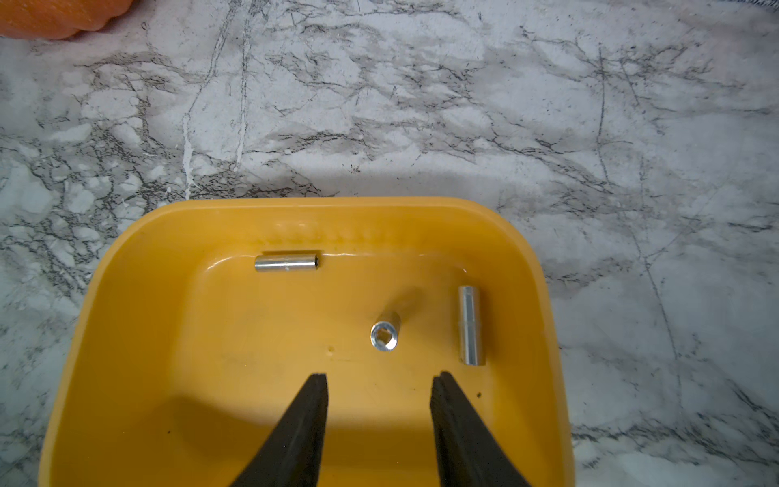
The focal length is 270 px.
**Which way and how far, horizontally and vertically, to line the fingers up with the yellow box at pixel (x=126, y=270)? A rough figure will do. Tell me briefly.**
0.15 meters left and 0.00 meters up.

**Distance the end effector must still advance to come level with the upright socket? A rough figure will do. Tell me briefly.**
Something like 0.08 meters.

**What's the remaining forward stroke to the yellow box? A rough figure will do. Tell me briefly.**
0.07 meters in the pointing direction.

